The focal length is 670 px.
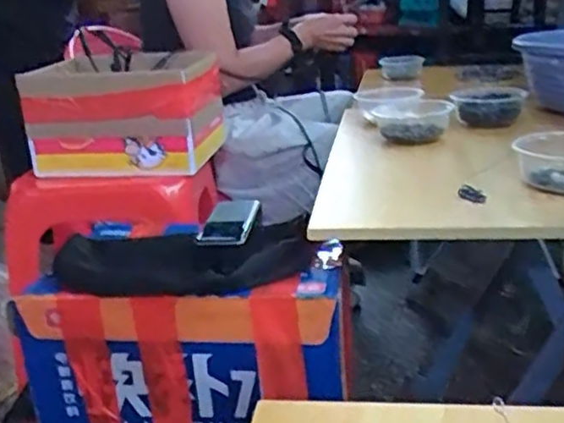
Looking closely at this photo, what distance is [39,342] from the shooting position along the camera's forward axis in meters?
0.69

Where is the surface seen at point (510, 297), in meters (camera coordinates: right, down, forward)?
(0.484, 0.182, 1.411)

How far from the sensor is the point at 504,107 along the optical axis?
95.1cm

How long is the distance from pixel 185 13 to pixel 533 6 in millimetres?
1134

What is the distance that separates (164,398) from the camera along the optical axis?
690 millimetres

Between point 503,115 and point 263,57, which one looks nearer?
point 503,115

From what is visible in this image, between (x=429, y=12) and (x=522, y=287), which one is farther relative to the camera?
(x=429, y=12)

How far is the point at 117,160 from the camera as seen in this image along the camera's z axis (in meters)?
1.10

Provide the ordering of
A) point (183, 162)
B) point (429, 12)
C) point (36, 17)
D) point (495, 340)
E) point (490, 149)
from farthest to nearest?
point (429, 12)
point (495, 340)
point (36, 17)
point (183, 162)
point (490, 149)

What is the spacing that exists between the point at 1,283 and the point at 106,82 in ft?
1.37

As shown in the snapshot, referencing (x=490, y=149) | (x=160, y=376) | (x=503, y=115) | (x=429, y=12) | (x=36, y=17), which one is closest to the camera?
(x=160, y=376)

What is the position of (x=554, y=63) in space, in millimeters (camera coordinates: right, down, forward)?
(387, -211, 946)

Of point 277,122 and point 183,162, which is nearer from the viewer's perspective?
point 183,162

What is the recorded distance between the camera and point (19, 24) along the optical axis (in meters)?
1.28

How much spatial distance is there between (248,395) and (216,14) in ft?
2.81

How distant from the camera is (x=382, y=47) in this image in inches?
98.37

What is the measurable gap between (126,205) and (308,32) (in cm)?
58.9

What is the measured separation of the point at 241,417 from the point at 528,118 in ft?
2.07

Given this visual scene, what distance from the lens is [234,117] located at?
1.42 m

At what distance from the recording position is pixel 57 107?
42.13 inches

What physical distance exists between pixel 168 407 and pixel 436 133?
505mm

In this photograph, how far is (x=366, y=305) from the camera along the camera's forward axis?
159.2 centimetres

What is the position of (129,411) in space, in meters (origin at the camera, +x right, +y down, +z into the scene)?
(-0.160, 0.210, 0.701)
